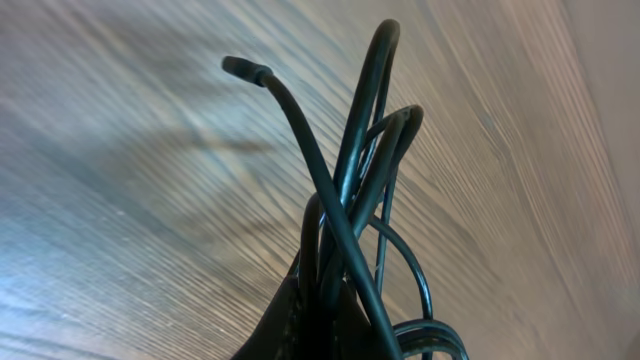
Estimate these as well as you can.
**Question:** How do the spot at (587,225) and the spot at (234,150) compare, which is closer to the camera?
**Answer:** the spot at (234,150)

**Question:** Need the farther of the spot at (385,278) and the spot at (198,154) from the camera.
**Answer:** the spot at (385,278)

**Question:** Estimate how far from the lens the spot at (200,144) is.
**Answer:** 9.2 inches

**Question:** What's the distance from my viewpoint to the spot at (35,100)?
**Answer:** 7.5 inches

**Question:** I want to know how far the spot at (234,231) is from the camera.
**Answer:** 10.2 inches

**Question:** Checking: how far is the spot at (198,154) from the spot at (385,278)?
**Answer:** 8.8 inches

